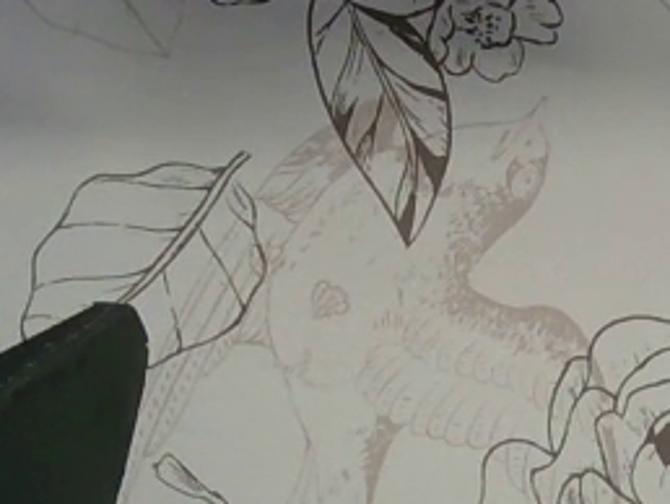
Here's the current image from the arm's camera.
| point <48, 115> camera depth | 188 millimeters |
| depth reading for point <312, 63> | 186 millimeters |
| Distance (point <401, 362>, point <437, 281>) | 19 millimeters |
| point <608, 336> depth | 212 millimeters |
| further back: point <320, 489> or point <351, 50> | point <320, 489> |
